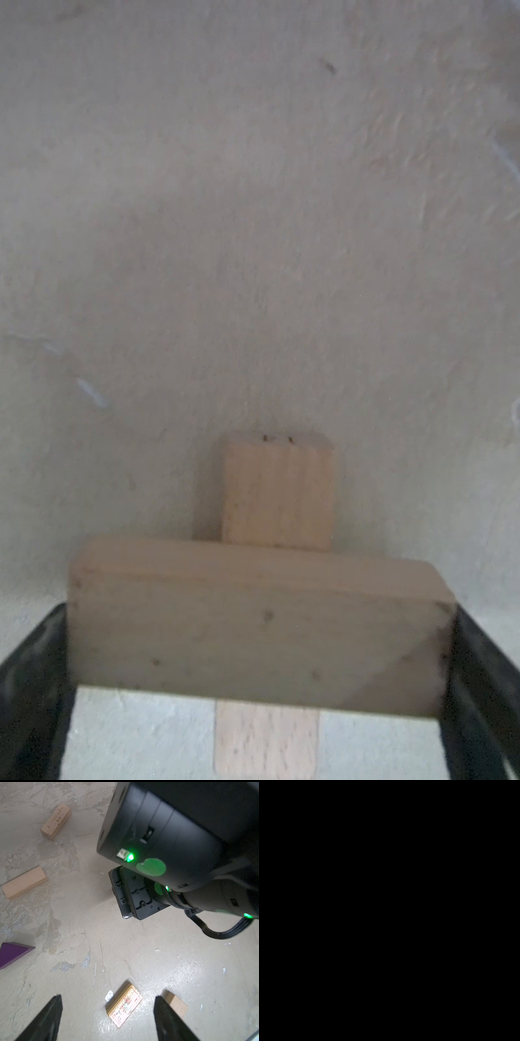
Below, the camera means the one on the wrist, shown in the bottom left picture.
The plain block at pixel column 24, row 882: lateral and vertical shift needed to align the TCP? Translate 14.7 cm to the left and 0.6 cm up.
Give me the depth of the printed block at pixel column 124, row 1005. I'd estimate 23.9 cm.
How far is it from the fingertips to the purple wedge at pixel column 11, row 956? My estimate: 19.6 cm.
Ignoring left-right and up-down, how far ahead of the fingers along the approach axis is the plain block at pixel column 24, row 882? About 19.4 cm, forward only.
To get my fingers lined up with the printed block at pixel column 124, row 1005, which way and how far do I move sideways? Around 2.9 cm to the right.
